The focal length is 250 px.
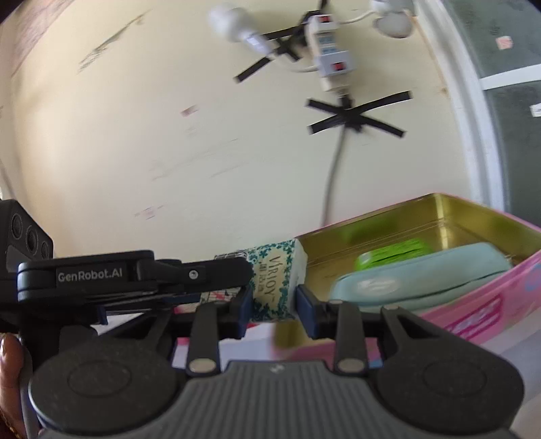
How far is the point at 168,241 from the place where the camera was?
0.568 metres

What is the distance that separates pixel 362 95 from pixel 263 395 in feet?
1.718

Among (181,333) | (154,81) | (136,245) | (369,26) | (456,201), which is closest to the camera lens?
(181,333)

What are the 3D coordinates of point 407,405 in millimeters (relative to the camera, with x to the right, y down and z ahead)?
(28, 37, 38)

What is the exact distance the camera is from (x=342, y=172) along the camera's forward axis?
483 mm

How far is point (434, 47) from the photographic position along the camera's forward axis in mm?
351

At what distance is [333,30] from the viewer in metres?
0.346

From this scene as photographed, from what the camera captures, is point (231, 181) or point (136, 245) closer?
point (231, 181)

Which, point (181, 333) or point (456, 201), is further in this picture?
point (456, 201)

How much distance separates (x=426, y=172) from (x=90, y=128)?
33.02 inches

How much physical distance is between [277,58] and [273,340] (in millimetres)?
496

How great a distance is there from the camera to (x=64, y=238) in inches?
24.11

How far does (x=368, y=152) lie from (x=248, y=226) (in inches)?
11.55

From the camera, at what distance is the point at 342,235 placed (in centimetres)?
45.4

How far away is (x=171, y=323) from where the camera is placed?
7.9cm

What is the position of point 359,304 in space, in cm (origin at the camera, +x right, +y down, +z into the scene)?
(9.0, 8.0, 25.6)

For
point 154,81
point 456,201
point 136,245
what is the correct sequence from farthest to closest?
point 136,245 → point 154,81 → point 456,201

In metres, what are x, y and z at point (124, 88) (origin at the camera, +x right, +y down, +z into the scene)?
(-0.375, -0.351, 0.461)

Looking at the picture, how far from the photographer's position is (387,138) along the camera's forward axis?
1.482 ft

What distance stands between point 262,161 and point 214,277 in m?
0.404

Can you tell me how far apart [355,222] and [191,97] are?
423mm

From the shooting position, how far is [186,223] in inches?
21.60
